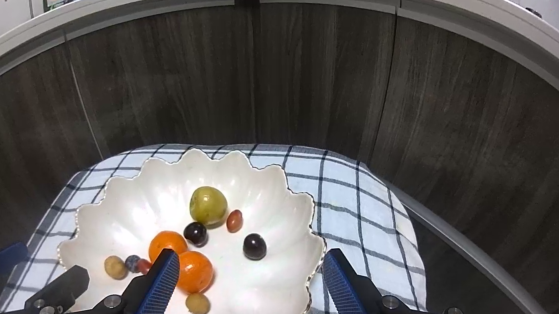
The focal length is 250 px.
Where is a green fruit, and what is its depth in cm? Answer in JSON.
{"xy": [208, 205], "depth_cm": 28.8}
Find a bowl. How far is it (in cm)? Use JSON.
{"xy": [257, 299], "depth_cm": 23.1}
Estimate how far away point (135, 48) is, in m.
0.42
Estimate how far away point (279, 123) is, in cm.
64.6
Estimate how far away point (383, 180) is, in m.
0.44
